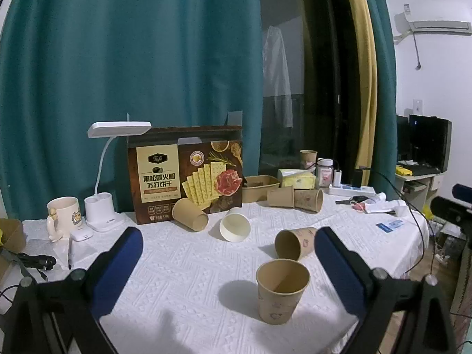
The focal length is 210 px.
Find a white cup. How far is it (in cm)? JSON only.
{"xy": [235, 229], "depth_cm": 47.9}
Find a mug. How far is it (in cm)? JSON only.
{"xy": [60, 217], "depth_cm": 39.8}
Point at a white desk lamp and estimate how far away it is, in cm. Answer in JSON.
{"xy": [102, 206], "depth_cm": 50.2}
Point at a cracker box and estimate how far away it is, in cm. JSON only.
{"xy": [190, 174], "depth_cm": 57.3}
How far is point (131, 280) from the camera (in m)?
0.319
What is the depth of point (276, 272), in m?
0.277
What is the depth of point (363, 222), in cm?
50.7
